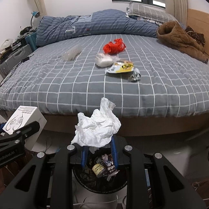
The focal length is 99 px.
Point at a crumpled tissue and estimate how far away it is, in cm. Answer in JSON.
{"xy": [97, 128], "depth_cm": 9.8}
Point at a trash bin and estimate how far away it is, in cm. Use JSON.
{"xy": [98, 184], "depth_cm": 36.1}
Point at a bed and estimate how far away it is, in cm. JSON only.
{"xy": [65, 90], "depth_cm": 29.7}
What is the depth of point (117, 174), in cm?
43.6
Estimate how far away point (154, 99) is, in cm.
25.2
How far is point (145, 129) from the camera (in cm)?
37.5
